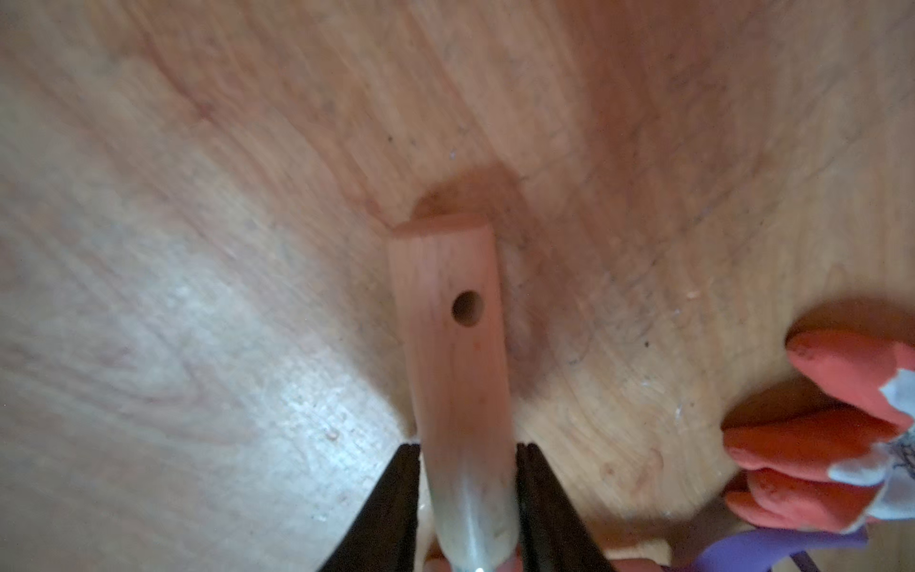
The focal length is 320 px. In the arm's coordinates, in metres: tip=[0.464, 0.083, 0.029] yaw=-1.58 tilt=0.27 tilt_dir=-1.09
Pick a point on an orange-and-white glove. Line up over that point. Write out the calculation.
Orange-and-white glove: pixel (827, 463)
Where the gripper would land: (462, 457)
Offset right in the image ~ 0.129 m
Offset up in the image ~ -0.019 m
Image right, in the arm's axes = (cos(yaw), sin(yaw)) = (cos(-1.58), sin(-1.58)) = (-0.009, -1.000)
Image up, in the arm's axes = (-sin(yaw), cos(yaw)) = (1.000, -0.009)
Move = offset right * image right + offset up * image up = 0.129 * (-0.009, -1.000) + (-0.019) * (1.000, -0.009) = (-0.020, -0.129) m
Target = tip + move = (0.464, 0.083) + (-0.020, -0.129) = (0.444, -0.046) m
Length of the move = sqrt((-0.020)**2 + (-0.129)**2) = 0.131 m
Lined up before the move (within 0.02 m)? 0.131 >= 0.02, so no
